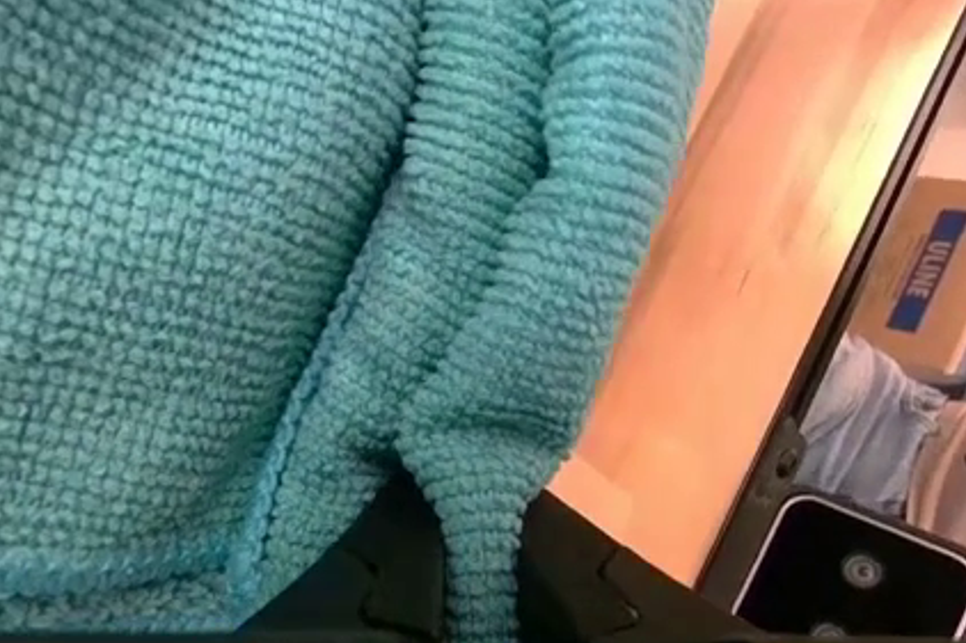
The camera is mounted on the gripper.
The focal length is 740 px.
The teal towel seen at (x=468, y=490) within 6.4 cm of the fingers' ends?
(A) Yes (B) No
(A) Yes

